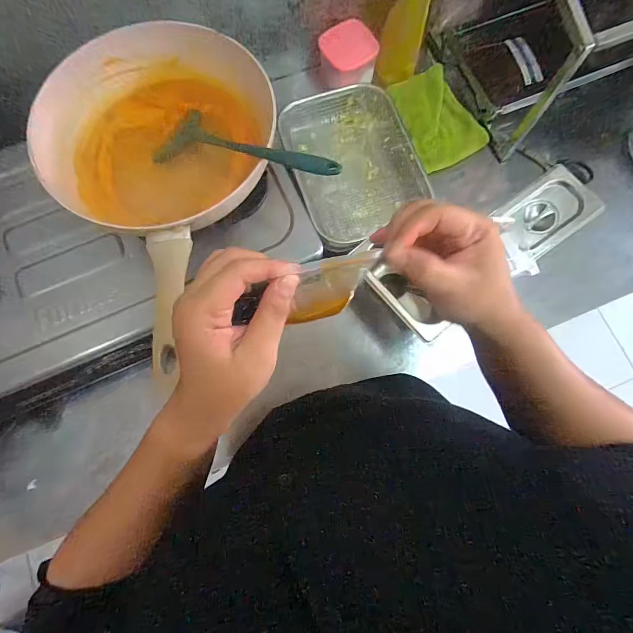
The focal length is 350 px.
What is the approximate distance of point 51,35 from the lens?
1.689 ft

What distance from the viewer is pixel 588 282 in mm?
603

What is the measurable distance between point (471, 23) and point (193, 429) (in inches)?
34.50

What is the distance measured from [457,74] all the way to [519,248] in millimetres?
393

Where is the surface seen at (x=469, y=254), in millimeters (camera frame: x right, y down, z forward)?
(106, -43, 245)

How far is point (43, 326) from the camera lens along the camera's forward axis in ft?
1.630

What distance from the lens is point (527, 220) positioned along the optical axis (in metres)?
0.628

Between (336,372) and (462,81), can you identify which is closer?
(336,372)

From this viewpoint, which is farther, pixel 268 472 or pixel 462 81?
pixel 462 81

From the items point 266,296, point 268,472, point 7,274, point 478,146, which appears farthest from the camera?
point 478,146

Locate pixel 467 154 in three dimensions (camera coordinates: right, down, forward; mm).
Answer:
(281, -302, 661)

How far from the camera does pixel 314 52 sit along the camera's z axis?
67.2 cm

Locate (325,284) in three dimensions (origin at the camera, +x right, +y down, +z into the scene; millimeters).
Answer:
(7, -23, 250)

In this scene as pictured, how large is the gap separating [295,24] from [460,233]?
0.611m

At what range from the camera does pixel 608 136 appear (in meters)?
0.669

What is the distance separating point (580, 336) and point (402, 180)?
4.799 feet

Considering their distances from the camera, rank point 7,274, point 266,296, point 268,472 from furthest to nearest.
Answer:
point 7,274 → point 268,472 → point 266,296

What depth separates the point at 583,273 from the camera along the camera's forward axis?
1.968 ft

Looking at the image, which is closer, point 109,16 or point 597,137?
point 109,16

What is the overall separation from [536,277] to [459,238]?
1.487ft

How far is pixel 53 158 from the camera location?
0.443 meters

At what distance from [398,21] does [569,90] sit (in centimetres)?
36.3

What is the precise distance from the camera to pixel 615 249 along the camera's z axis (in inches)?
24.06
